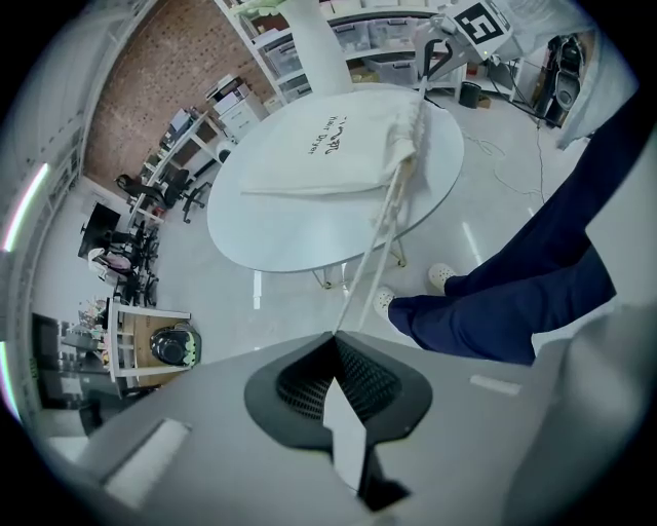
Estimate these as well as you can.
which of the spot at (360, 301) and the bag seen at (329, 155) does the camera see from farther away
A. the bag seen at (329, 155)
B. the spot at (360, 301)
B
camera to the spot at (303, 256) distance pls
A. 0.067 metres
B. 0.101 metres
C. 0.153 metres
C
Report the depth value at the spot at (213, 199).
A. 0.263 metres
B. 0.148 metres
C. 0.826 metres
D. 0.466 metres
A
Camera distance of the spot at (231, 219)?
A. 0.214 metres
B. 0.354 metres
A
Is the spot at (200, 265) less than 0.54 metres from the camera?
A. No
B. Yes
A
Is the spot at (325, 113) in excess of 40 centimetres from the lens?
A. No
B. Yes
A
